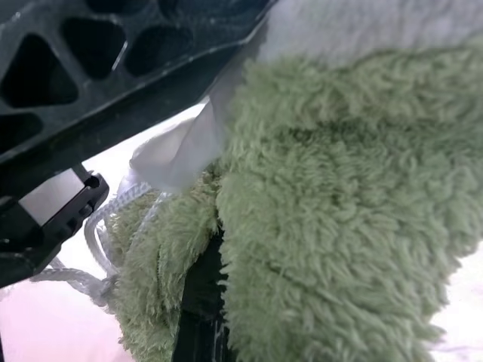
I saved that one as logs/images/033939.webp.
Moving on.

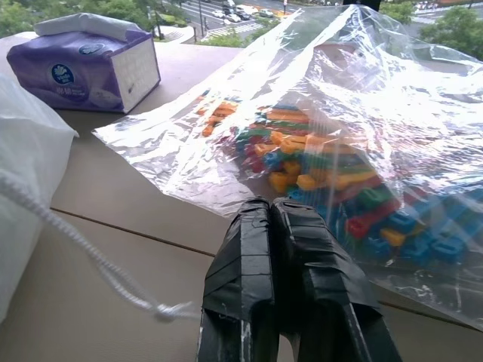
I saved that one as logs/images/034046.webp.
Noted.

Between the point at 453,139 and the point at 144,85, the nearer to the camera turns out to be the point at 453,139.
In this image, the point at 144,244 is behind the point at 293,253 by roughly one hundred twelve millimetres.
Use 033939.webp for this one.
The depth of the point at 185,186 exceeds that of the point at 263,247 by twenty-five millimetres.
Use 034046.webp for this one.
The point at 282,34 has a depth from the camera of two hundred twenty-one millimetres.
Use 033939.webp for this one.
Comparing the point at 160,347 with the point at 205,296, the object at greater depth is the point at 160,347.
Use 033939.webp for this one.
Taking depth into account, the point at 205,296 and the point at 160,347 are thirty-seven millimetres apart.
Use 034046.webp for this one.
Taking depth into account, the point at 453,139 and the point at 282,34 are one hundred thirty-six millimetres apart.
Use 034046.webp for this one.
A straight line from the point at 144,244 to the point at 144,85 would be two hundred forty-seven millimetres long.
